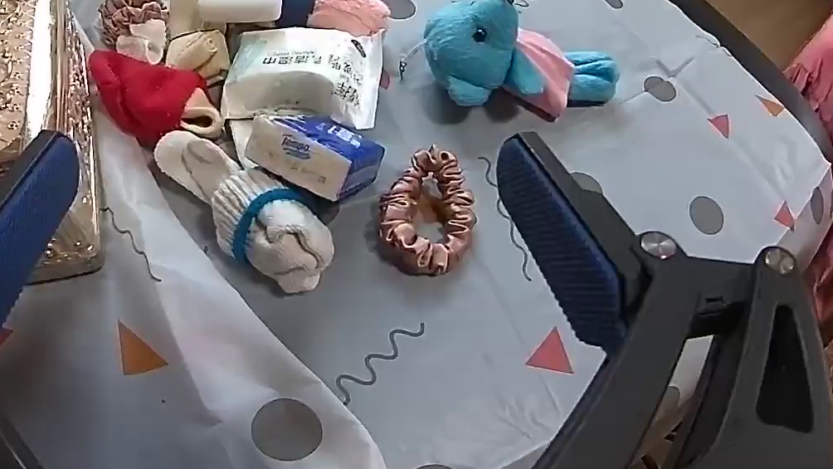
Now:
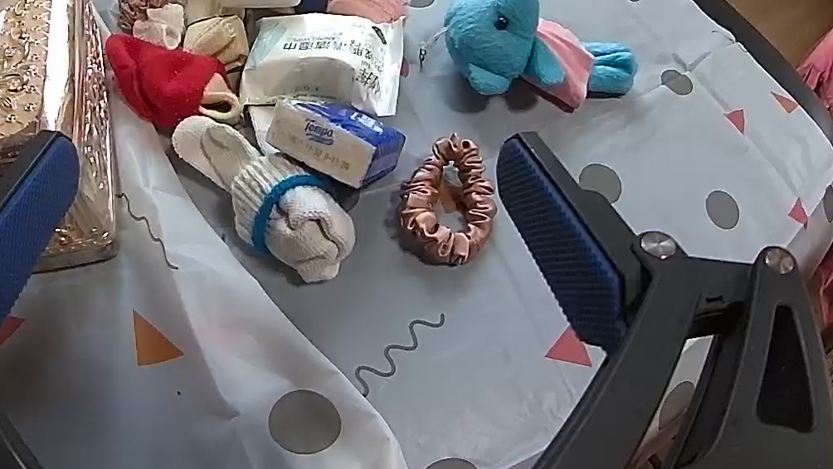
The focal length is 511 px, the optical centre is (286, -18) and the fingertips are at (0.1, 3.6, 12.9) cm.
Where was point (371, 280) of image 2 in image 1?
[351, 291]
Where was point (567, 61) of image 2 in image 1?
[547, 70]
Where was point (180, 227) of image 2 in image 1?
[162, 240]
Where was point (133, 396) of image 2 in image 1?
[120, 403]
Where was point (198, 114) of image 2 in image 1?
[180, 129]
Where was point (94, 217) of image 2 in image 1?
[78, 231]
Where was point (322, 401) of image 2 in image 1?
[303, 409]
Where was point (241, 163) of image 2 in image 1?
[221, 177]
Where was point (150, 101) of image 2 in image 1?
[133, 116]
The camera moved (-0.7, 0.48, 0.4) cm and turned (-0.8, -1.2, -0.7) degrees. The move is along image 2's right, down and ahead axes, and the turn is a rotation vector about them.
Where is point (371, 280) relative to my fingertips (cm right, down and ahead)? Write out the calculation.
In image 1: (351, 291)
Lens distortion: too large to triangulate
Estimated depth ≈ 22.4 cm
Right of the camera ≈ 4.3 cm
Down from the camera ≈ 15.1 cm
Offset = (right, down, depth) - fingertips = (4.3, 15.1, 22.4) - (0.1, 3.6, 12.9) = (4.2, 11.5, 9.5) cm
Between the fingers? no
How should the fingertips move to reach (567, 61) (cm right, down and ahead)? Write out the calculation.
In image 1: (547, 70)
Lens distortion: too large to triangulate
Estimated depth ≈ 30.9 cm
Right of the camera ≈ 19.3 cm
Down from the camera ≈ 5.4 cm
Offset = (right, down, depth) - fingertips = (19.3, 5.4, 30.9) - (0.1, 3.6, 12.9) = (19.2, 1.8, 18.0) cm
Between the fingers? no
